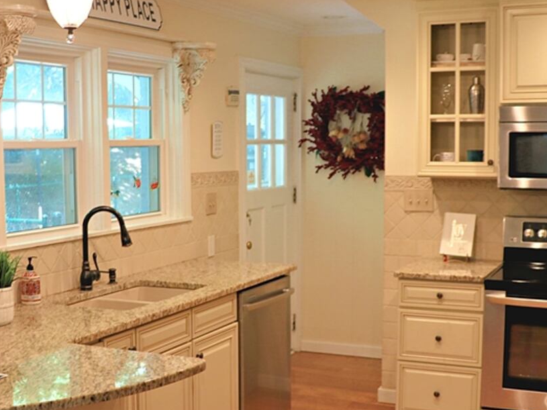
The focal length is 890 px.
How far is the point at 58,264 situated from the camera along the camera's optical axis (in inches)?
151

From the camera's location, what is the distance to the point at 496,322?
4.43m

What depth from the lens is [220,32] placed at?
5181mm

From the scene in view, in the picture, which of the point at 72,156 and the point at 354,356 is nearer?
the point at 72,156

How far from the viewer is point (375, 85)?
612 centimetres

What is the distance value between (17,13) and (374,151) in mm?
3200

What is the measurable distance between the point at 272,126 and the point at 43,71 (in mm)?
2399

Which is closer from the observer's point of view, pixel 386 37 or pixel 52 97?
pixel 52 97

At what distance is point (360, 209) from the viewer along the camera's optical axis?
623 centimetres

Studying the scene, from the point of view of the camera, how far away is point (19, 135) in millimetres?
3755

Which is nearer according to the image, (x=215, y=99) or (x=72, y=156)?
(x=72, y=156)

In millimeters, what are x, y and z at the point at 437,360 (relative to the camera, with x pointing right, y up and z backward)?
(830, -791, -4595)

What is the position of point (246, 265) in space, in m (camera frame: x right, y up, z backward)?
(-0.14, -0.32, -4.68)

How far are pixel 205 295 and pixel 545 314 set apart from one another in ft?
5.53

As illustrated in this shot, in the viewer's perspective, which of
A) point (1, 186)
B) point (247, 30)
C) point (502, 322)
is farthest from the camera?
point (247, 30)

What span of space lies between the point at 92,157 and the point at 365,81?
2.57 metres

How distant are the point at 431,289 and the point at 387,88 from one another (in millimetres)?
1241

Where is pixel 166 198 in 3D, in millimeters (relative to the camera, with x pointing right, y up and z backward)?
(-580, 33, -4804)

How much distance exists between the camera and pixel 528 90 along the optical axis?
4.63 m

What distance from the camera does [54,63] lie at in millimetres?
3948

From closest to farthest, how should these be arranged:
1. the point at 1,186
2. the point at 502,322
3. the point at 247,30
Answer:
the point at 1,186, the point at 502,322, the point at 247,30

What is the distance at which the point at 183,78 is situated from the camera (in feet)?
15.7

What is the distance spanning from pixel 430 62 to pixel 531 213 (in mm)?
989
